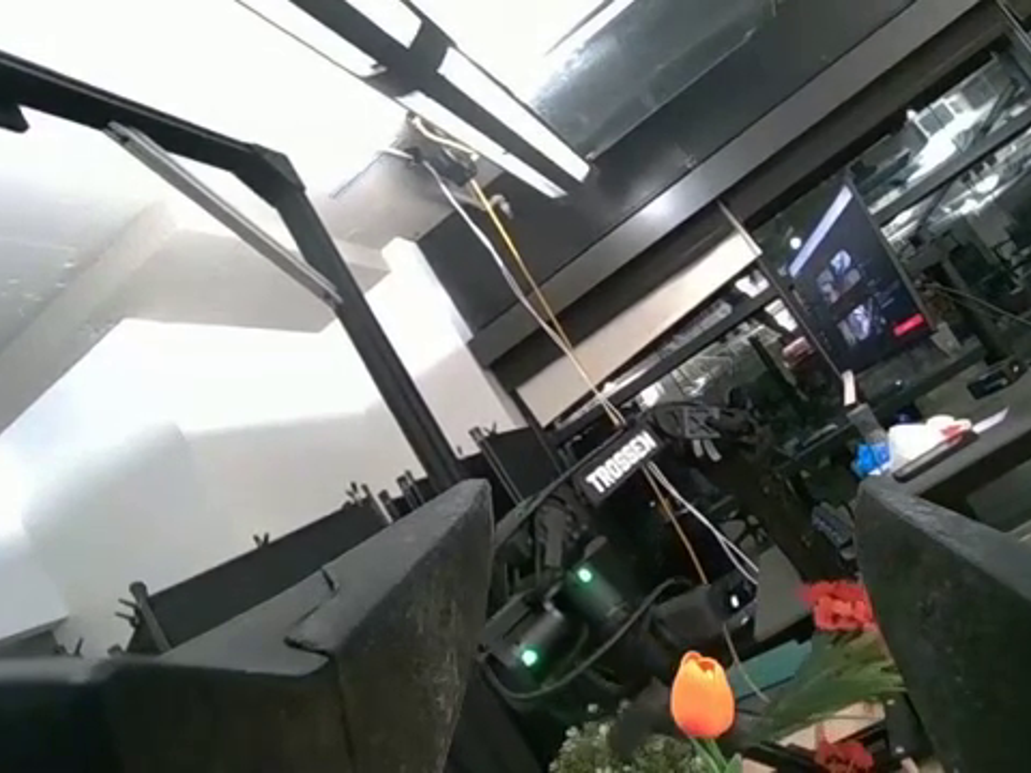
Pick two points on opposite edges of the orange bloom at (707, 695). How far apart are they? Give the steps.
Actual size ≈ 4.8 cm
Opposite edges: (671, 695), (733, 695)
Size in pixels = 733 − 671 = 62 px
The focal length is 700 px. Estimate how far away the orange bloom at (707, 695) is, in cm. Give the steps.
Distance from the camera = focal length × actual size / size in pixels = 700 × 4.8 / 62 = 54.2 cm
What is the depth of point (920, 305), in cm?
120.8
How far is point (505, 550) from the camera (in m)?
0.60
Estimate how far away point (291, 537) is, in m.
2.49
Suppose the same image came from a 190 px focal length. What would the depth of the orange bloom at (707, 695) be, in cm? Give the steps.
Distance from the camera = focal length × actual size / size in pixels = 190 × 4.8 / 62 = 14.7 cm
